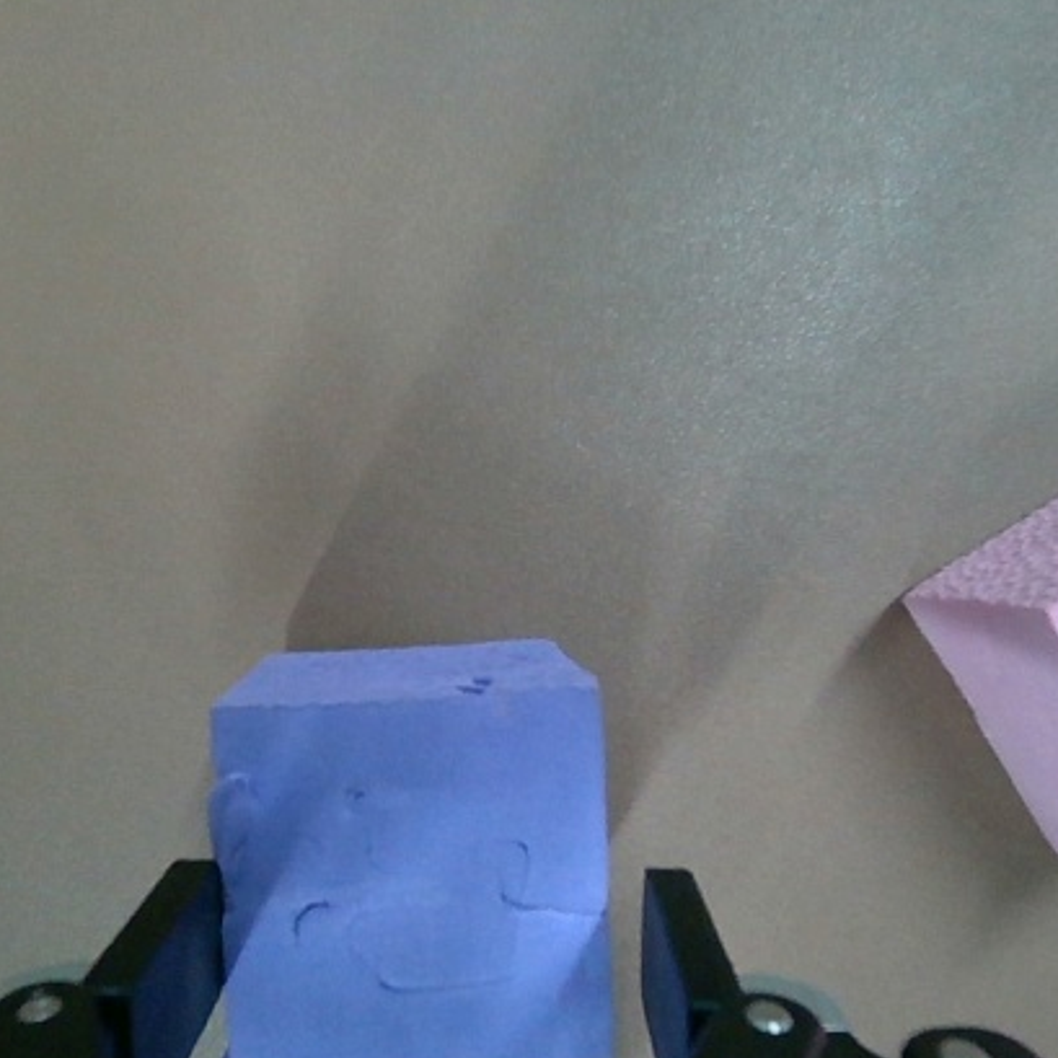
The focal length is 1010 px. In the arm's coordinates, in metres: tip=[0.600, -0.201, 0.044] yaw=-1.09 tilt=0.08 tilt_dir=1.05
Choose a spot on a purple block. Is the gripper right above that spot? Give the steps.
Purple block: pixel (407, 891)
Spot straight below the gripper: (431, 940)
Offset right in the image ≈ -0.002 m
Offset up in the image ≈ 0.013 m
Image right, in the arm's axes = (cos(yaw), sin(yaw)) = (cos(-1.09), sin(-1.09)) = (0.462, -0.887)
Image up, in the arm's axes = (-sin(yaw), cos(yaw)) = (0.887, 0.462)
Move = offset right · image right + offset up · image up = -0.002 · (0.462, -0.887) + 0.013 · (0.887, 0.462) = (0.011, 0.008) m
Target = tip + move = (0.600, -0.201) + (0.011, 0.008) = (0.611, -0.193) m
Distance to move = √(0.011² + 0.008²) = 0.014 m
Lined up (within 0.02 m)? 0.014 < 0.02, so yes
